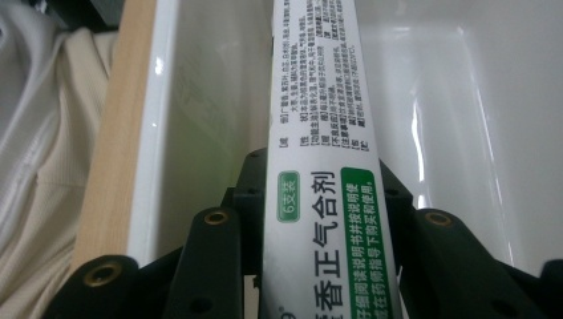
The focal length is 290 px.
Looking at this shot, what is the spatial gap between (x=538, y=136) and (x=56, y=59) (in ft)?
1.362

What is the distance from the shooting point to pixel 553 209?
0.179 meters

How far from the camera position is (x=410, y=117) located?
206 mm

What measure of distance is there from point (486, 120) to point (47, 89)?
0.364m

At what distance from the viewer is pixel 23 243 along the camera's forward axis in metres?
0.221

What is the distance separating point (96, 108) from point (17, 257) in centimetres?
13.8

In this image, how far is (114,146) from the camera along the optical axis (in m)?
0.212

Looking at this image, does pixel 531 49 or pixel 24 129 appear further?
pixel 24 129

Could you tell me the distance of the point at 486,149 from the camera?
19.4 cm

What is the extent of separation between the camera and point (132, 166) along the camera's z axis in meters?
0.205

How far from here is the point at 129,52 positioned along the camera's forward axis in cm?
22.9

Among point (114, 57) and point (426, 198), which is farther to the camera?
point (114, 57)

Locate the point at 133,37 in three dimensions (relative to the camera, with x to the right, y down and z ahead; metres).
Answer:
(-0.119, -0.099, 0.232)

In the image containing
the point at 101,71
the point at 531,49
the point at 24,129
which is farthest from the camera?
the point at 101,71

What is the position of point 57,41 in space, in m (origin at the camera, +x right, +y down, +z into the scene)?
(-0.230, -0.122, 0.295)

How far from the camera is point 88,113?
275 millimetres

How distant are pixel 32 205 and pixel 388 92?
11.45 inches
